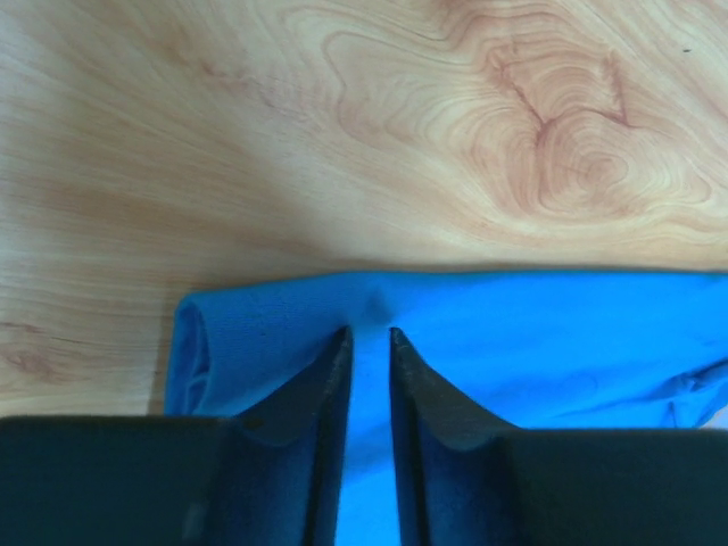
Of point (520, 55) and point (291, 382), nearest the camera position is point (291, 382).
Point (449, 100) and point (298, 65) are 4.5 cm apart.
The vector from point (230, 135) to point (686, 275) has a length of 28.6 cm.
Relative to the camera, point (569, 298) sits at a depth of 21.3 cm.
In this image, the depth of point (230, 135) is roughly 9.8 cm.
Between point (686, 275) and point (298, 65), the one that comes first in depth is point (298, 65).
